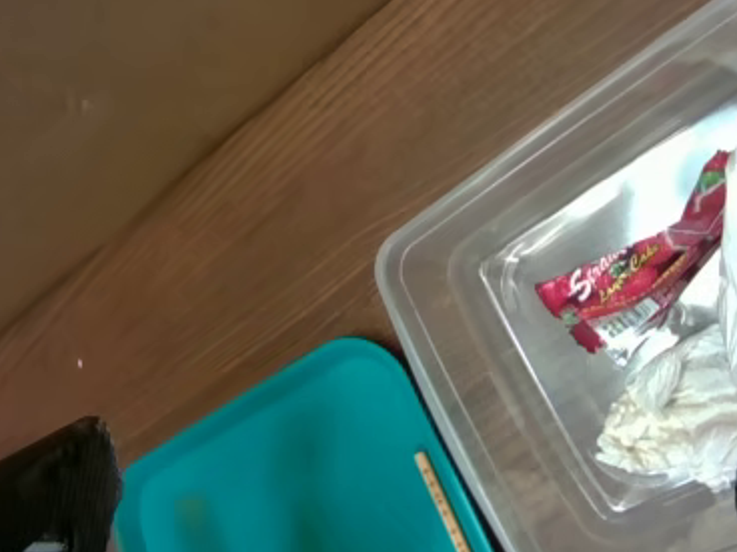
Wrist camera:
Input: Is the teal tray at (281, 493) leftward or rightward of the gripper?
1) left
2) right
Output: 1
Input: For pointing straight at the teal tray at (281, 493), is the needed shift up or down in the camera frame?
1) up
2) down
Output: 2
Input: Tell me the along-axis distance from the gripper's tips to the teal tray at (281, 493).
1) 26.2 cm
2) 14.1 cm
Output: 1
